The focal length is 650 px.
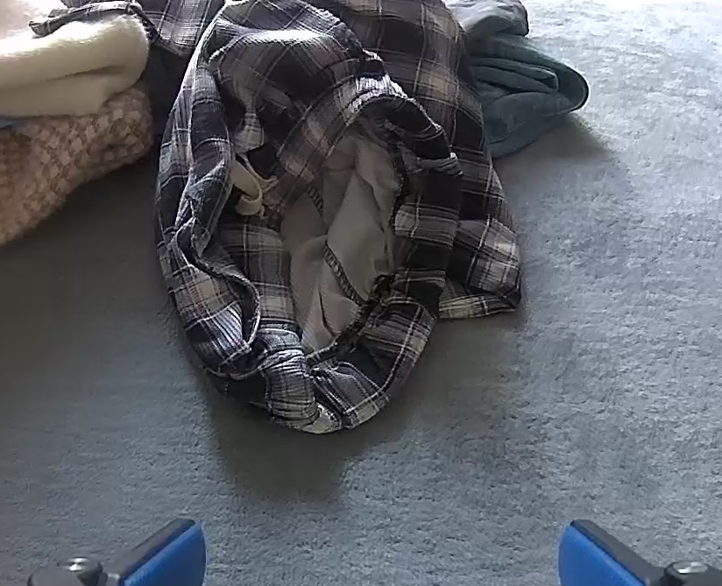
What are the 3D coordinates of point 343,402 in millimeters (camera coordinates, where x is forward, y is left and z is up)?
(338, 9, -57)

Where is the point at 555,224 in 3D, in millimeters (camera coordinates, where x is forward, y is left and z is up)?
(460, -139, 53)

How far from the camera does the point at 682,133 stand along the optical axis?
0.561 m

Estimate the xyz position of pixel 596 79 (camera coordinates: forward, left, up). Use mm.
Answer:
(614, -233, 226)

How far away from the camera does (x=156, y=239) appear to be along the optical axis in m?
0.426

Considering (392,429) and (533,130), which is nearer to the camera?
(392,429)

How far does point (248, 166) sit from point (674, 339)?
29.5 cm

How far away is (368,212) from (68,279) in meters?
0.207

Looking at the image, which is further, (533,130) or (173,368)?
(533,130)

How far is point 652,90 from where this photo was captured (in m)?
0.612

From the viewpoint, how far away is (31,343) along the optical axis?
15.08 inches

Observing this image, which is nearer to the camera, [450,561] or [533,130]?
[450,561]

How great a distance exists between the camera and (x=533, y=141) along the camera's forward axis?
0.520 meters

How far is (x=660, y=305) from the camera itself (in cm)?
41.3

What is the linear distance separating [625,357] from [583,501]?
10.6cm

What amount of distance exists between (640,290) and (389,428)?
208mm

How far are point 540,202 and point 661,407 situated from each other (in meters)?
0.184

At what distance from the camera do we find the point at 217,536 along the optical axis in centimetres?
30.1

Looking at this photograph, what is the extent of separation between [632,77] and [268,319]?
491mm

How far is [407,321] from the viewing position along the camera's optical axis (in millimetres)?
373

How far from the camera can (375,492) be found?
0.320 metres
